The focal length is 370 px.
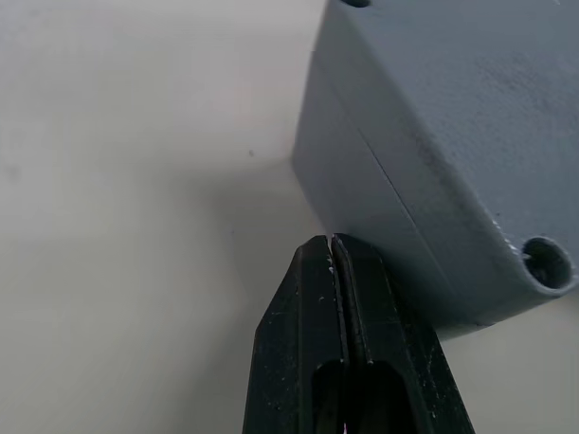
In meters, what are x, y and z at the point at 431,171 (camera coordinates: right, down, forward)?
(0.024, -0.008, 0.062)

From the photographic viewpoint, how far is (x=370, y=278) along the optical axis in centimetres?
7.1

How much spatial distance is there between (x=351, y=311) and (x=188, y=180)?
0.239ft

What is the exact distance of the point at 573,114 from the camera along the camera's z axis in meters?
0.072

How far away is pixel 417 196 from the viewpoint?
0.067 meters

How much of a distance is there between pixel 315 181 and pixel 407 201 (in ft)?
0.135

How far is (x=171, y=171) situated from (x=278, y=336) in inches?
2.94

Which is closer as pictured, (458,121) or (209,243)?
(458,121)

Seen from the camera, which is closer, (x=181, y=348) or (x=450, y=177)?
(x=450, y=177)

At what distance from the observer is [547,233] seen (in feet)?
0.198

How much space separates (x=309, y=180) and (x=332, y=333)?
59 mm

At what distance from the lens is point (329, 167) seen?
9.4 cm

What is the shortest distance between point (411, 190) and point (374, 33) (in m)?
0.030

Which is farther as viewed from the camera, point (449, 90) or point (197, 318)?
point (197, 318)

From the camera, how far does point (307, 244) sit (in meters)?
0.084

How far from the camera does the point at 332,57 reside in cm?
7.9

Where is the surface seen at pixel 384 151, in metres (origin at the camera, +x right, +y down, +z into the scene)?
(0.018, -0.013, 0.072)

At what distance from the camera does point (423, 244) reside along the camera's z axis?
2.68 inches

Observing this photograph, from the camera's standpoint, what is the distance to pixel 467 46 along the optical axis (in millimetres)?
73

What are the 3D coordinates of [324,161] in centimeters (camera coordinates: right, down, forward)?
(0.9, -1.4, 9.6)

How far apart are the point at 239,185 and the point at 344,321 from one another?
67 millimetres
